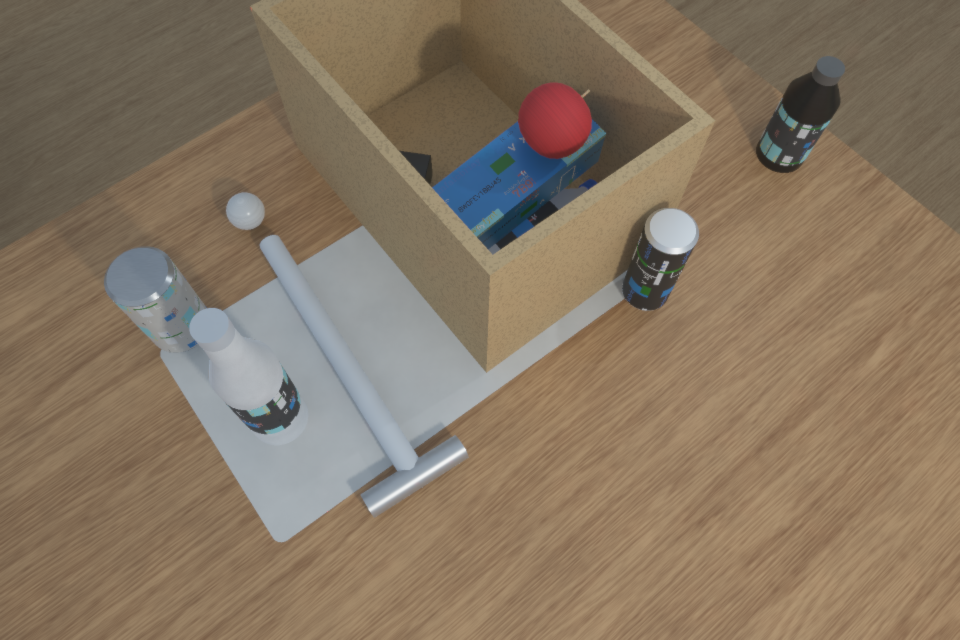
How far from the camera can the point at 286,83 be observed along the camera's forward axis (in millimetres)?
796

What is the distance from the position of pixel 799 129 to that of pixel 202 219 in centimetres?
70.0

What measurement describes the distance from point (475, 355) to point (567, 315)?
11.7cm

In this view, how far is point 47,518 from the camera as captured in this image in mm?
744

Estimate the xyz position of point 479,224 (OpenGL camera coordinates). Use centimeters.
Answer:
(-0.1, 9.5, -74.5)

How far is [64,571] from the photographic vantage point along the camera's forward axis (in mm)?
723

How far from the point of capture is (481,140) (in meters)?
0.94

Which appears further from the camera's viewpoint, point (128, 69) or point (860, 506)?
point (128, 69)

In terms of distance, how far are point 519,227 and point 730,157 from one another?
0.31 meters

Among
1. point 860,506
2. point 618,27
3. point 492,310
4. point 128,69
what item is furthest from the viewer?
point 128,69

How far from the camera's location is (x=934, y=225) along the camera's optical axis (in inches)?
35.22

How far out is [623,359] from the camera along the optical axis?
819 mm

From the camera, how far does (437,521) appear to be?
745 millimetres

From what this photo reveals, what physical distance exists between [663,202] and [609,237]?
7.6cm

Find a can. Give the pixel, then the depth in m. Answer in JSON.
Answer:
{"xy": [154, 296], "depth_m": 0.714}

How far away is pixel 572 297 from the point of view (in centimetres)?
80.7

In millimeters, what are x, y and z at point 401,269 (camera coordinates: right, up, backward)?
(-90, 58, -857)

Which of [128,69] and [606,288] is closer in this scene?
[606,288]
